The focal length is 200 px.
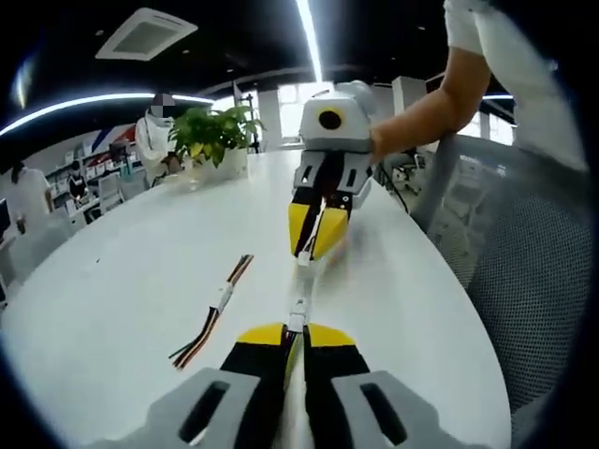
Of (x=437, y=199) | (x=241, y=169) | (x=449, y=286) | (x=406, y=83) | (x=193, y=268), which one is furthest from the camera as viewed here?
(x=406, y=83)

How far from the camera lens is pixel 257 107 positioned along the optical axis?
4.840m

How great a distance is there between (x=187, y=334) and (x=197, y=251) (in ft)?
0.493

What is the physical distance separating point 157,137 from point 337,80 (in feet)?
17.256

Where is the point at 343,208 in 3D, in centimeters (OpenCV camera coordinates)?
(4.1, -2.3, 17.4)

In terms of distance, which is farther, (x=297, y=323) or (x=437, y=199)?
(x=437, y=199)

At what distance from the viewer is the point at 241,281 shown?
20.5cm

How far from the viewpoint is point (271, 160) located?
115.5cm

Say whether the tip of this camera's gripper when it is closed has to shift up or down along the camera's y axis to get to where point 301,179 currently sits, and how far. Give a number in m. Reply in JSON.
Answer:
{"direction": "up", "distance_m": 0.108}

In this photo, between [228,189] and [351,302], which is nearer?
[351,302]

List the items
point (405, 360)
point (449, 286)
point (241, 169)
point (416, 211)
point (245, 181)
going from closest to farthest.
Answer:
point (405, 360)
point (449, 286)
point (416, 211)
point (245, 181)
point (241, 169)

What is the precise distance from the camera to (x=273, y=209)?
0.387m

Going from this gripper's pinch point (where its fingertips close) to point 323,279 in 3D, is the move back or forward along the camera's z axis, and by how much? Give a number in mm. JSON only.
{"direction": "forward", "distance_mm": 75}

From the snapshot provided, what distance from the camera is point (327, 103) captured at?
0.168 metres

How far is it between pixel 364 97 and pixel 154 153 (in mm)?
1505

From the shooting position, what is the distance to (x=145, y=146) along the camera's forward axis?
1.051 metres

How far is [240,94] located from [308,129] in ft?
7.504

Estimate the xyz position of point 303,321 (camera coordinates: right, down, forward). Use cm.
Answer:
(0.5, 6.2, 12.9)

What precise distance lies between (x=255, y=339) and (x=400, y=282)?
16.0 centimetres

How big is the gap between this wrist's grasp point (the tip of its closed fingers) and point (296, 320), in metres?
0.012

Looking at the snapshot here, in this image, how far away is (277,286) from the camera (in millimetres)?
194

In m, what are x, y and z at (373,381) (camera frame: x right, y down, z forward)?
(0.027, 0.051, 0.050)

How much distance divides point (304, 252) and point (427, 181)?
27.3 cm

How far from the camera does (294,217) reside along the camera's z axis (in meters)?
0.183

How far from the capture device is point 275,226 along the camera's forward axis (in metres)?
0.317

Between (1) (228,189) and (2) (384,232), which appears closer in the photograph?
(2) (384,232)

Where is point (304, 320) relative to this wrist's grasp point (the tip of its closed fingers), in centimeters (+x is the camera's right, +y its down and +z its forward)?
(0.8, 1.1, 0.6)
